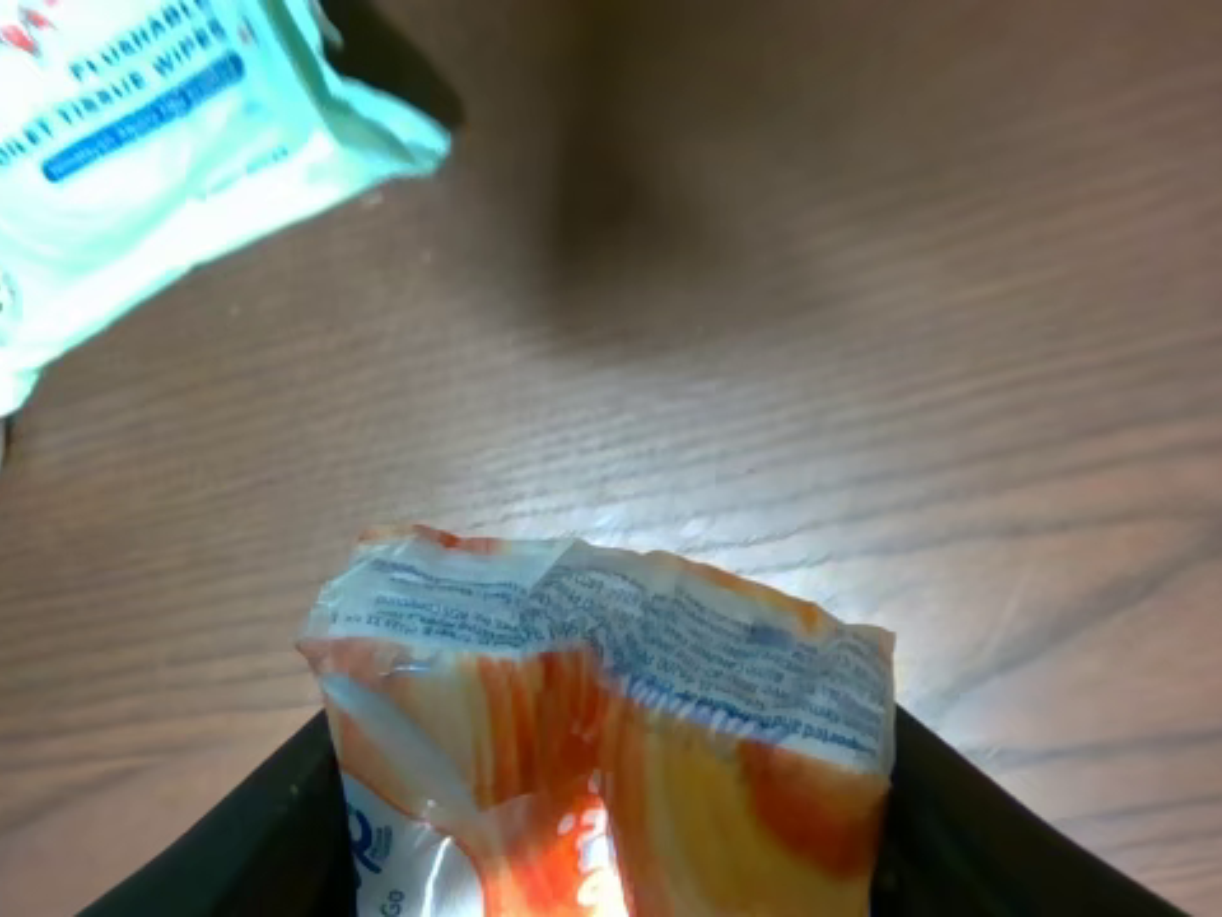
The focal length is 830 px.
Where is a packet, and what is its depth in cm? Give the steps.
Location: (612, 714)
Opposite edges: (329, 722), (892, 722)
Span in the image = 892 - 329 = 563 px
Physical span ≈ 5.1 cm
Distance = focal length * physical span / span in the image = 830 * 5.1 / 563 = 7.5 cm
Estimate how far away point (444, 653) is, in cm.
7.2
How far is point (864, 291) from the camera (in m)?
0.19
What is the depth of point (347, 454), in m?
0.21
